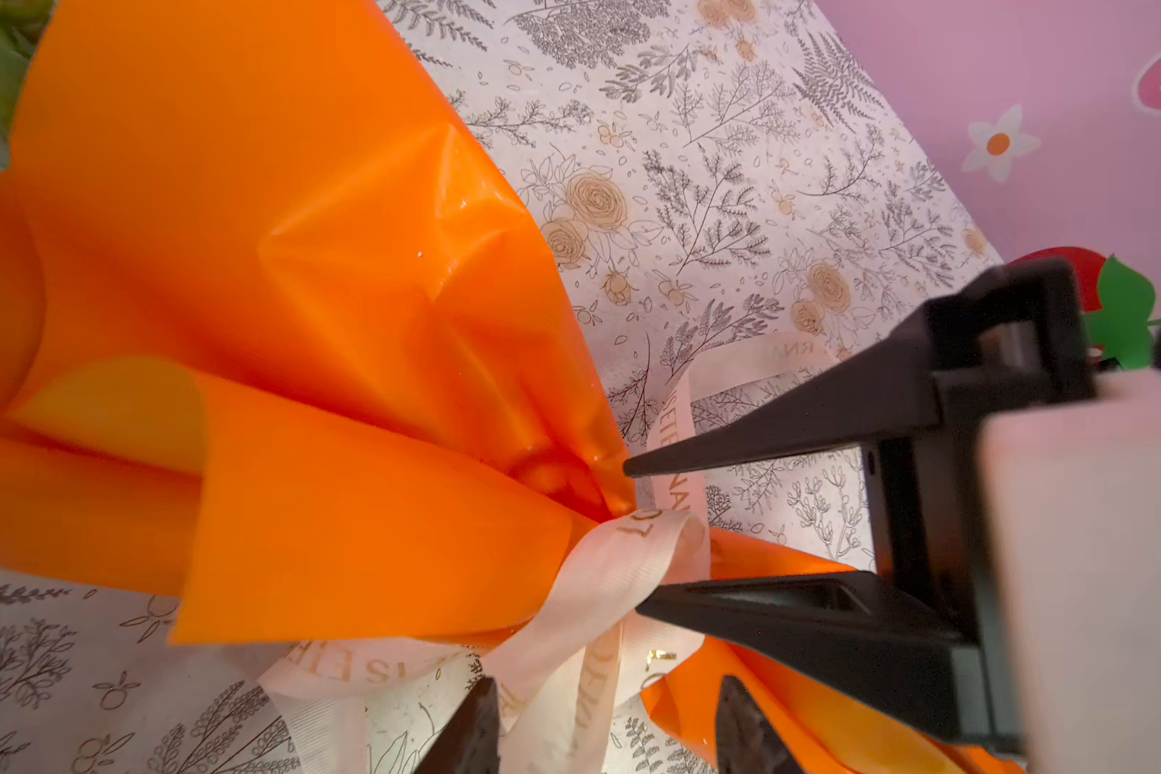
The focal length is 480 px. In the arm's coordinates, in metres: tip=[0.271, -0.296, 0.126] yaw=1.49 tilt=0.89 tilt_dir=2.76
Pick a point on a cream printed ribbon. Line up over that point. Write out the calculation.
Cream printed ribbon: pixel (553, 743)
Going straight down, the gripper lands at: (547, 681)
Gap right in the picture ≈ 0.000 m
Gap up in the picture ≈ -0.012 m
Picture right, in the arm's axes = (cos(yaw), sin(yaw)) = (cos(1.49), sin(1.49)) = (0.081, 0.997)
Picture up, in the arm's axes = (-sin(yaw), cos(yaw)) = (-0.997, 0.081)
Move = gap right × picture right + gap up × picture up = 0.000 × (0.081, 0.997) + (-0.012) × (-0.997, 0.081) = (0.012, -0.001) m
Target = tip + move = (0.271, -0.296) + (0.012, -0.001) = (0.283, -0.297) m
Length of the move = √(0.012² + (-0.001)²) = 0.012 m
Already lined up (within 0.02 m)? 0.012 < 0.02, so yes
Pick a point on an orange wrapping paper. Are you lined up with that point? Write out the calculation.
Orange wrapping paper: pixel (301, 287)
Going straight down, the gripper lands at: (547, 681)
Gap right in the picture ≈ -0.076 m
Gap up in the picture ≈ 0.091 m
Picture right, in the arm's axes = (cos(yaw), sin(yaw)) = (cos(1.49), sin(1.49)) = (0.081, 0.997)
Picture up, in the arm's axes = (-sin(yaw), cos(yaw)) = (-0.997, 0.081)
Move = gap right × picture right + gap up × picture up = -0.076 × (0.081, 0.997) + 0.091 × (-0.997, 0.081) = (-0.097, -0.068) m
Target = tip + move = (0.271, -0.296) + (-0.097, -0.068) = (0.174, -0.364) m
Length of the move = √((-0.097)² + (-0.068)²) = 0.118 m
Lined up (within 0.02 m)? 0.118 ≥ 0.02, so no
